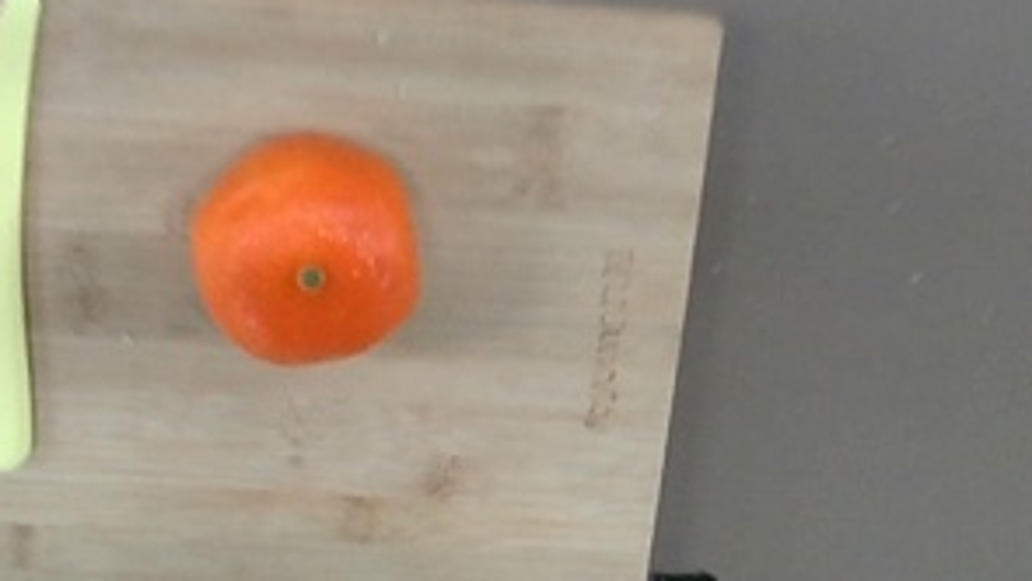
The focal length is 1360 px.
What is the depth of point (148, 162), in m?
0.462
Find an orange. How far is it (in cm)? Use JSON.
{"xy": [306, 236], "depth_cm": 41.1}
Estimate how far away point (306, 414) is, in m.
0.484
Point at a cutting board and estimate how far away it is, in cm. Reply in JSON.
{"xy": [453, 477], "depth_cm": 49.1}
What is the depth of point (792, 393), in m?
0.502
